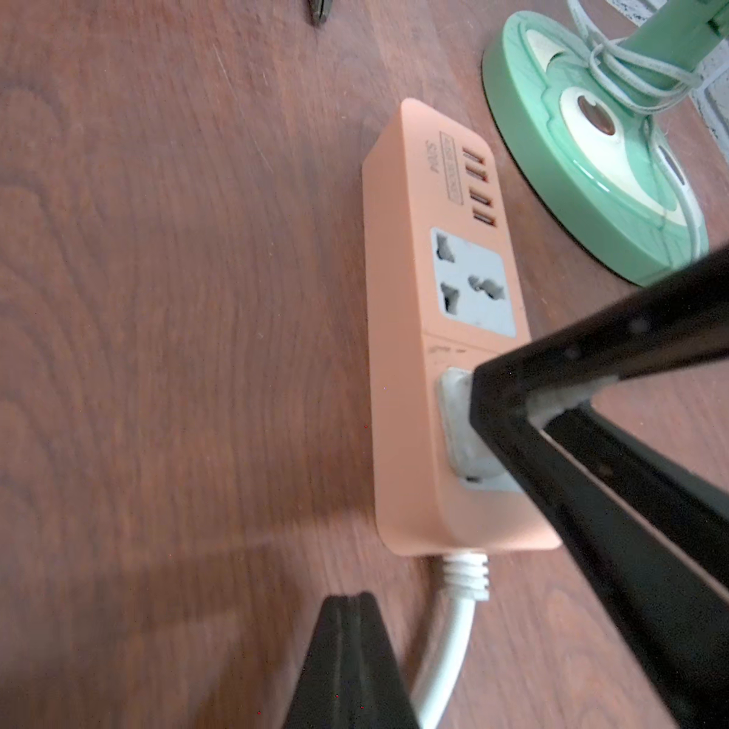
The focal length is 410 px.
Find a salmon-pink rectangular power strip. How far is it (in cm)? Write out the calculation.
Pixel: (447, 314)
Endpoints: (369, 340), (525, 317)
Size in pixels = sqrt((525 - 369)**2 + (340 - 317)**2) = 158 px
True size ~ 5.2 cm
Depth = focal length * true size / size in pixels = 410 * 5.2 / 158 = 13.5 cm
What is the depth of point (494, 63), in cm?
25.7
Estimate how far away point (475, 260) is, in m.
0.14
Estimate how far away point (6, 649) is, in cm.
7.8
